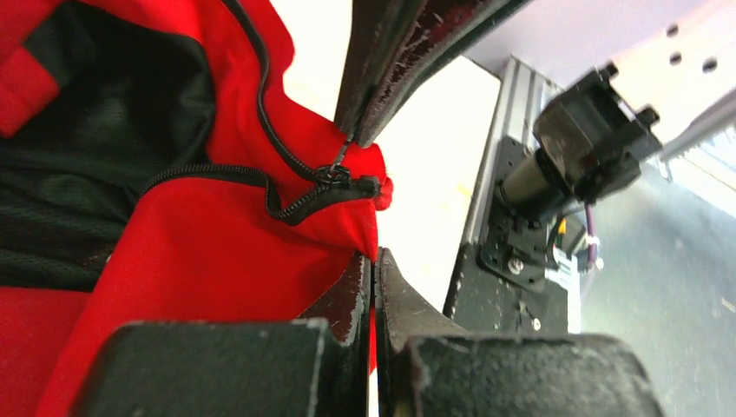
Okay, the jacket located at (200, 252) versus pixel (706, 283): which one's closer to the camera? the jacket located at (200, 252)
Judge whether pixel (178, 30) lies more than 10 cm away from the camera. yes
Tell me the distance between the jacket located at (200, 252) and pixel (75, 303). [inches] 2.8 in
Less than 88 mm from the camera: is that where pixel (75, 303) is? no
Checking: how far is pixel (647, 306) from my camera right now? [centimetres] 40.0 cm
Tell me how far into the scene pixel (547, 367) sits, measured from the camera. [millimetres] 31 mm
